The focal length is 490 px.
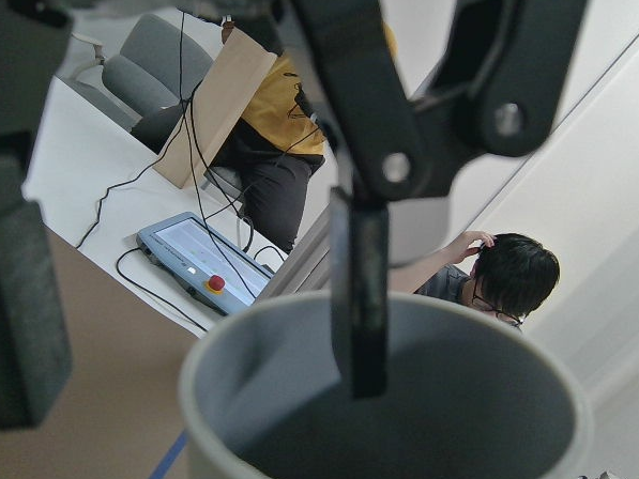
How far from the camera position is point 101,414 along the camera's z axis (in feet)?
1.503

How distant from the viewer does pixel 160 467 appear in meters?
0.452

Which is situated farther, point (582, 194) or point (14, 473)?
point (582, 194)

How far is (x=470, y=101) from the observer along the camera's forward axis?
0.083m

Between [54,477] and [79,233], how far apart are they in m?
0.532

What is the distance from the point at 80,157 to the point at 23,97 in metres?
1.089

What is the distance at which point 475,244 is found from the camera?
4.291 feet

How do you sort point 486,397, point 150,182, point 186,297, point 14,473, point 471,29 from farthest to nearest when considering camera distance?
point 150,182, point 186,297, point 14,473, point 486,397, point 471,29

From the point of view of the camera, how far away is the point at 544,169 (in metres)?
2.308

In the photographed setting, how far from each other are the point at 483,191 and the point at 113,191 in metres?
1.824

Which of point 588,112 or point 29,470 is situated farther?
point 588,112

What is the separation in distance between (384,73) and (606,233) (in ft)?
8.655

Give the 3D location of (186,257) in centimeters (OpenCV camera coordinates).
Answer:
(-25.0, 3.3, 92.8)

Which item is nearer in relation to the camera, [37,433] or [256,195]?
[37,433]

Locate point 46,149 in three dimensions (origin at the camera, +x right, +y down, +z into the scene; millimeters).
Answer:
(-552, -183, 995)

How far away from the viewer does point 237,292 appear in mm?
937

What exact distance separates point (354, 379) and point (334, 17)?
0.227ft

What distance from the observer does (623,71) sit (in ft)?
7.066

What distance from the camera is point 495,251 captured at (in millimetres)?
1272

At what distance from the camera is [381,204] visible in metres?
0.087

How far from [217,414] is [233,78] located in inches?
44.13

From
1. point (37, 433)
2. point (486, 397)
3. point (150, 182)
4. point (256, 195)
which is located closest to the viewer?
point (486, 397)

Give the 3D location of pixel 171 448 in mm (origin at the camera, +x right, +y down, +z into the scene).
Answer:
(-143, 203, 476)
